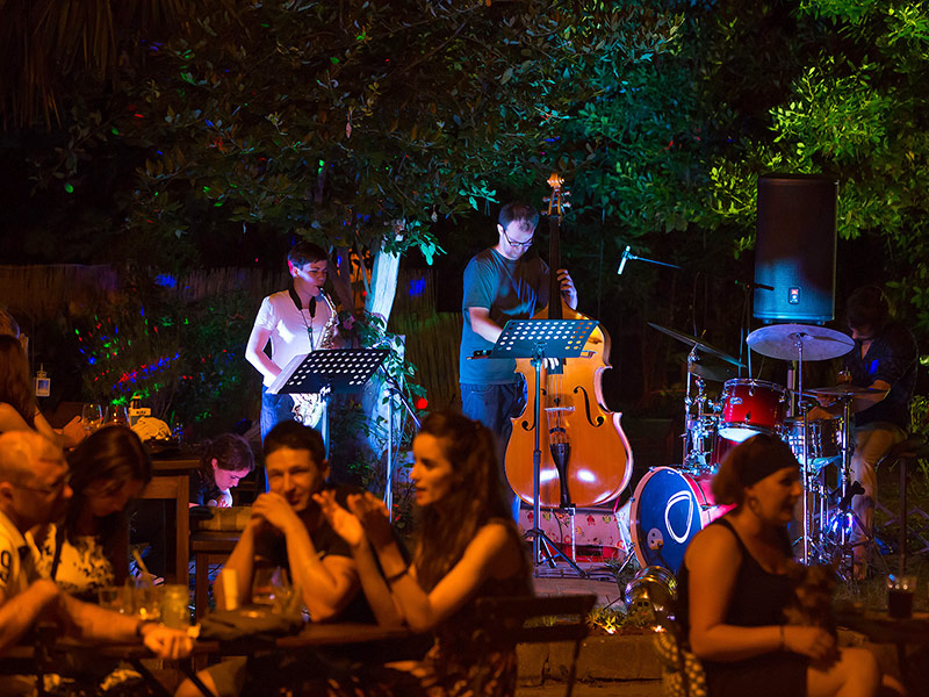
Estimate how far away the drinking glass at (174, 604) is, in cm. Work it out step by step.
Edge pixels: (174, 584), (174, 628)
Physical size ≈ 11.5 cm
Size in the image = 628 - 584 = 44 px
Focal length ≈ 2320 px
Depth = focal length × physical size / size in the image = 2320 × 11.5 / 44 = 606.4 cm
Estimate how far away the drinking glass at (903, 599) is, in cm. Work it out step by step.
Edge pixels: (901, 575), (901, 619)
Physical size ≈ 12.9 cm
Size in the image = 619 - 575 = 44 px
Depth = focal length × physical size / size in the image = 2320 × 12.9 / 44 = 680.2 cm
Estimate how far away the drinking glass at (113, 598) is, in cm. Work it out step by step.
Edge pixels: (98, 601), (132, 601)
Physical size ≈ 9.3 cm
Size in the image = 132 - 98 = 34 px
Depth = focal length × physical size / size in the image = 2320 × 9.3 / 34 = 634.6 cm
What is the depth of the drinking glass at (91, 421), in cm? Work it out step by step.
Edge pixels: (89, 403), (89, 435)
Physical size ≈ 15.2 cm
Size in the image = 435 - 403 = 32 px
Depth = focal length × physical size / size in the image = 2320 × 15.2 / 32 = 1102.0 cm
